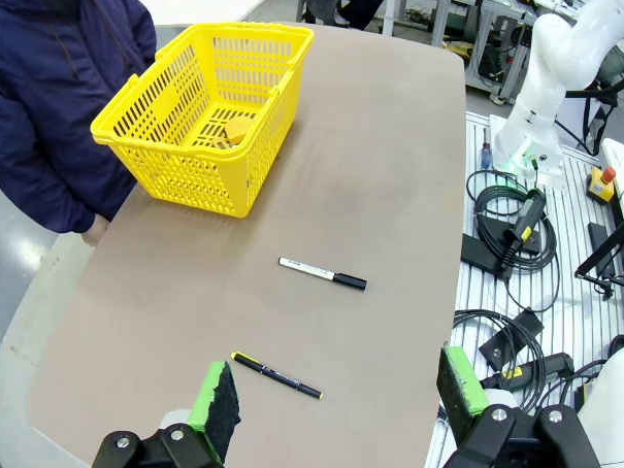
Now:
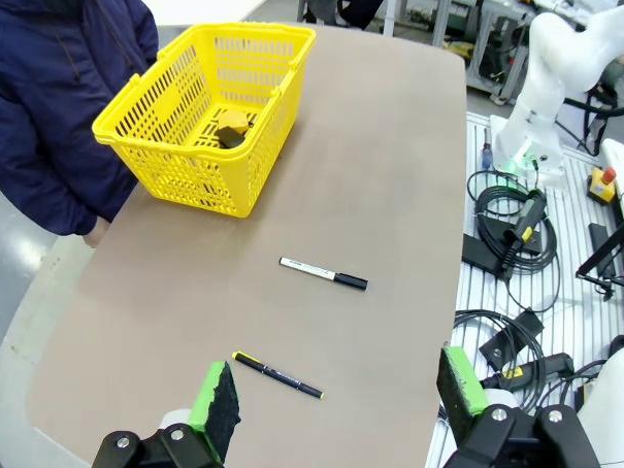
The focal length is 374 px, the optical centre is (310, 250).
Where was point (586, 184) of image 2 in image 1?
[585, 183]
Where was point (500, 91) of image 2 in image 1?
[500, 90]
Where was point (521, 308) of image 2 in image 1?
[520, 308]
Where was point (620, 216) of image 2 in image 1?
[619, 216]
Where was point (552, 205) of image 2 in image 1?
[551, 205]
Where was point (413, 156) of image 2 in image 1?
[412, 155]
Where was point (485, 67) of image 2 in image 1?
[484, 67]
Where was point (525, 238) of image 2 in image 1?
[524, 238]
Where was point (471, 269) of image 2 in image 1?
[471, 269]
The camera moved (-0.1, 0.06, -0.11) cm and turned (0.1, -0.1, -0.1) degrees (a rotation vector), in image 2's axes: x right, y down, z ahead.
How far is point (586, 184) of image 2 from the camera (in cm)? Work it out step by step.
In image 1: (585, 183)
Lens distortion: too large to triangulate
Depth ~ 87.0 cm
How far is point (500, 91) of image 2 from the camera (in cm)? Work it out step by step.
In image 1: (500, 90)
Lens distortion: too large to triangulate
Depth ~ 210.1 cm
